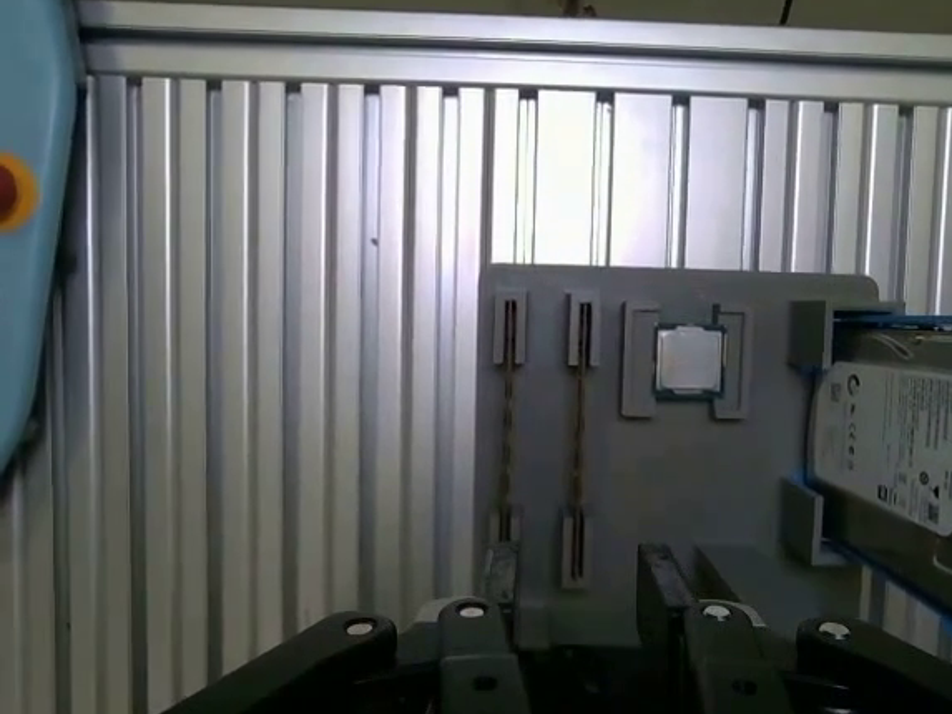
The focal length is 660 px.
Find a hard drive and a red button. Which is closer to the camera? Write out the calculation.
Hard drive: pixel (932, 422), depth ≈ 24.0 cm
Red button: pixel (9, 186), depth ≈ 29.3 cm
Compare the depths: 24.0 < 29.3
Closer: hard drive
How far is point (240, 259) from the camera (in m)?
0.34
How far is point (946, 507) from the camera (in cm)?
23.3
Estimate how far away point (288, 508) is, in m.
0.34
